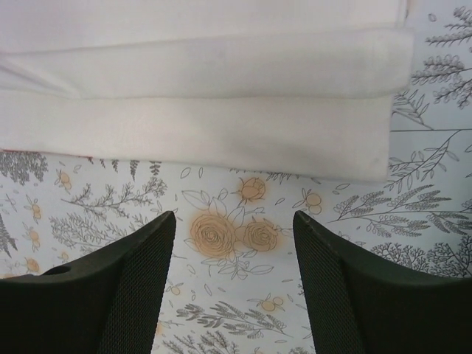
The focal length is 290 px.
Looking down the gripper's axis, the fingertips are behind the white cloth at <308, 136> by 0.07 m.
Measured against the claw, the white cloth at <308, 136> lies right.
